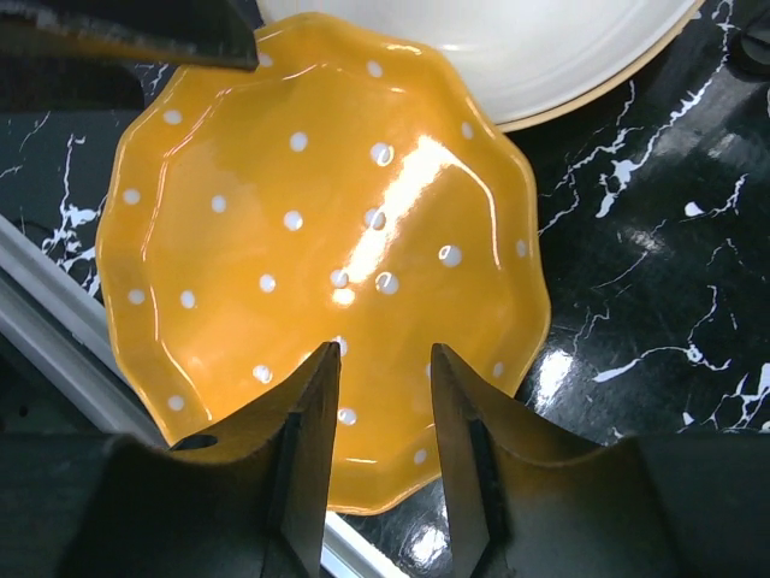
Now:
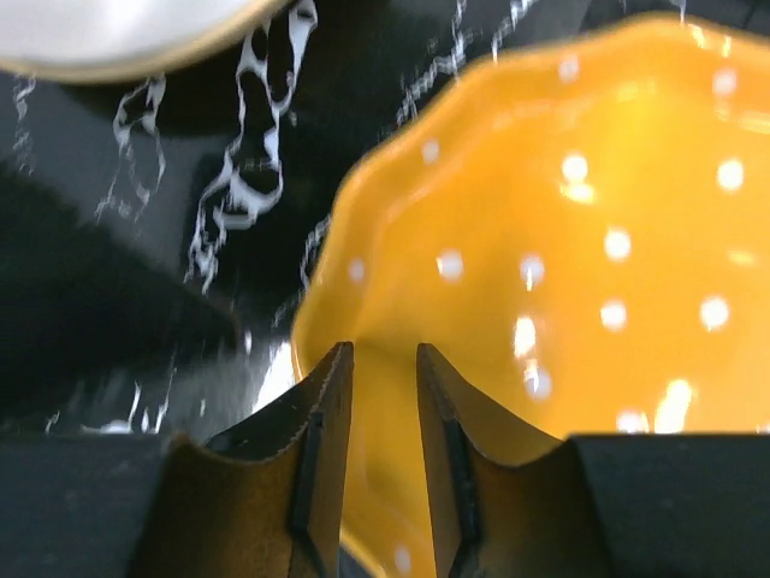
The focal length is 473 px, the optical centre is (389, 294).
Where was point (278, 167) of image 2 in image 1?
hidden
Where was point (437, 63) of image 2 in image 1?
[599, 146]
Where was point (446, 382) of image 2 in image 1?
on the gripper
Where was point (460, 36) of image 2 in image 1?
[623, 128]
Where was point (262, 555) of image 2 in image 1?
on the gripper
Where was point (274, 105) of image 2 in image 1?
hidden
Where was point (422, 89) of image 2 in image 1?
[582, 166]
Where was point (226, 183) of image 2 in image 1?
hidden
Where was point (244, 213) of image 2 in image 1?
hidden
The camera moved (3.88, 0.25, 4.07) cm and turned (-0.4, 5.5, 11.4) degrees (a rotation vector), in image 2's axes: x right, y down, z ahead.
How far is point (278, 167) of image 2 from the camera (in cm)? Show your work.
Match in image 1: hidden, so can't triangulate
Depth by eye ≈ 17.2 cm
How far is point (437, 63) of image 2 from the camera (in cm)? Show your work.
Match in image 1: (599, 146)
Lens distortion: small
With the camera's turn undone = (599, 146) rotated by (0.4, -5.5, -11.4) degrees = (515, 114)
Parallax in x = 515 − 437 = 78 px
Pixels from centre = 515 − 389 = 126 px
Depth = (focal length × move right − pixels from centre × move ahead) / parallax = (473 × 3.88 − 126 × 4.07) / 78 = (1835.24 − 512.82) / 78 = 1322.42 / 78 = 17.0 cm
